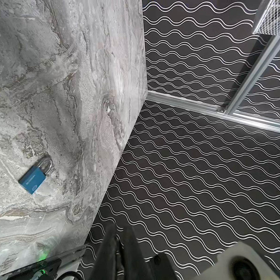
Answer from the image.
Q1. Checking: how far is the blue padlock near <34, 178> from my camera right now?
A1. 26.9 cm

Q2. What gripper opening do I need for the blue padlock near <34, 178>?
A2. 3.4 cm

